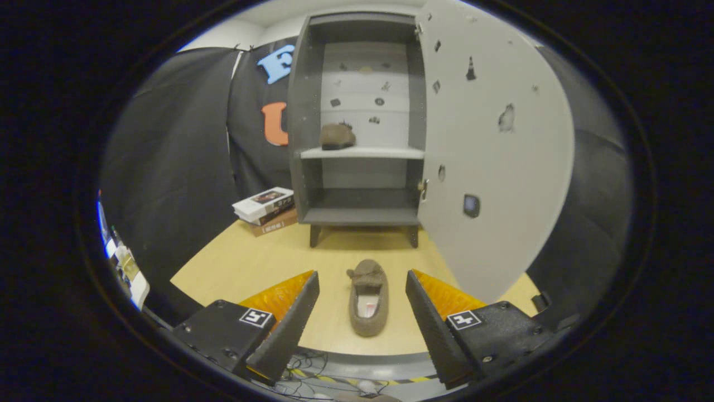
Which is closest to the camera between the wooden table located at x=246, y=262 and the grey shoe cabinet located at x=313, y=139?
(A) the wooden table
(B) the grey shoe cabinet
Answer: A
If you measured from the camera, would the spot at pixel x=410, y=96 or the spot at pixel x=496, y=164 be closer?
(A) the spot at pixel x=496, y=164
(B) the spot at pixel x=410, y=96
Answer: A
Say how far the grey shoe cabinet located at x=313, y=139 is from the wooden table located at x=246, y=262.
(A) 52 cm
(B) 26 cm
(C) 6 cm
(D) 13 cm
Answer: A
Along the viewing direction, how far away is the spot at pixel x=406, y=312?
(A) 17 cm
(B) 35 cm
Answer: B
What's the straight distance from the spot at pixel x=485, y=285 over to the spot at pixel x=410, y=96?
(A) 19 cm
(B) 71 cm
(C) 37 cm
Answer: B
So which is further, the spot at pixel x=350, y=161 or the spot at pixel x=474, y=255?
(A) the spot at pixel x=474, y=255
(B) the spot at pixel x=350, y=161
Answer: B
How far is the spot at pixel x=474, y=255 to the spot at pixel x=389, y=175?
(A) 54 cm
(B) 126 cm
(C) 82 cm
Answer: A
